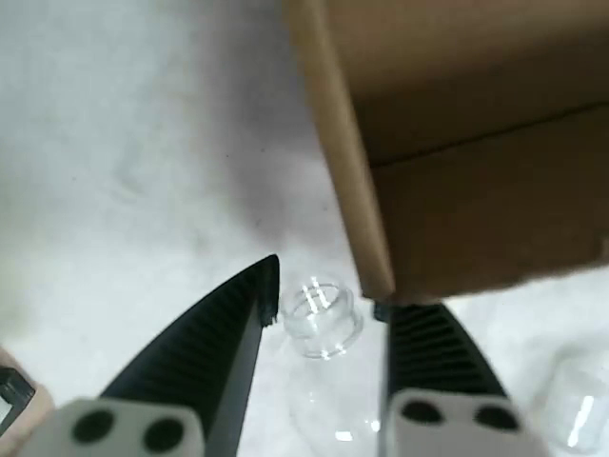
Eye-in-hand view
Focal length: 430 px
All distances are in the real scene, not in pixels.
Between point column 144, row 160 and point column 49, row 429, the distance is seventy-two millimetres.
The image puts point column 180, row 423 at a depth of seventy-four millimetres.
Going straight from point column 351, row 390 to point column 514, row 322 covers sixty-four millimetres.
The estimated distance from point column 64, row 312 to point column 250, row 261 is sixty-four millimetres.
How much farther point column 351, row 390 is than point column 144, row 160 from the camera: forty-three millimetres.
